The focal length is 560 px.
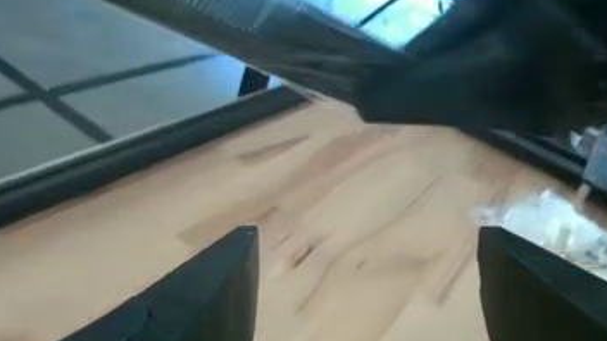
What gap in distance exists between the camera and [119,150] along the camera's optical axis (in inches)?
17.44

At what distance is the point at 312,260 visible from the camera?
41.5 cm

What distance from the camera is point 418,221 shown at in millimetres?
495

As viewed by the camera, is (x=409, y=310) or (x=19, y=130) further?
(x=19, y=130)

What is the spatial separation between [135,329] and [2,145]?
2015 millimetres

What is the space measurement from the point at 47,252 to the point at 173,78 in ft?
7.539

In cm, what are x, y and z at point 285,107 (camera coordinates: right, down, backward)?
(-1.9, -6.9, -61.2)

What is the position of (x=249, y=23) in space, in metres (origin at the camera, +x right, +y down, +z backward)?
(-0.017, -0.047, -0.179)

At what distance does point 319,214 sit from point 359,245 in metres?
0.044

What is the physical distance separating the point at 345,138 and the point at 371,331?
262 millimetres

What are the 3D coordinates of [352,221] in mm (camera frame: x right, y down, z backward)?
(42, 42, -471)

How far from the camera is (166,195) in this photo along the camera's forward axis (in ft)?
1.430

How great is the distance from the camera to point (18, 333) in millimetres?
304

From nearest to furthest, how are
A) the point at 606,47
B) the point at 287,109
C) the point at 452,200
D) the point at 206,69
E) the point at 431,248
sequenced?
the point at 606,47 < the point at 431,248 < the point at 452,200 < the point at 287,109 < the point at 206,69

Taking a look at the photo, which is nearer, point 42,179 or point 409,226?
point 42,179

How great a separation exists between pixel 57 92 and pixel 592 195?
6.809 feet

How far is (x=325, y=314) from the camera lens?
14.67 inches

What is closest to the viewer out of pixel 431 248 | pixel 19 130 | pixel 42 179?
pixel 42 179

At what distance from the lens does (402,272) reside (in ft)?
1.410

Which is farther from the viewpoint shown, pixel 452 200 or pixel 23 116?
pixel 23 116

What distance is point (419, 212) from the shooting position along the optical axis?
0.507 meters

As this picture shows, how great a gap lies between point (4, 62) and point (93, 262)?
2.264 m

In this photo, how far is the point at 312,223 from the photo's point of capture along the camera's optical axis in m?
0.454
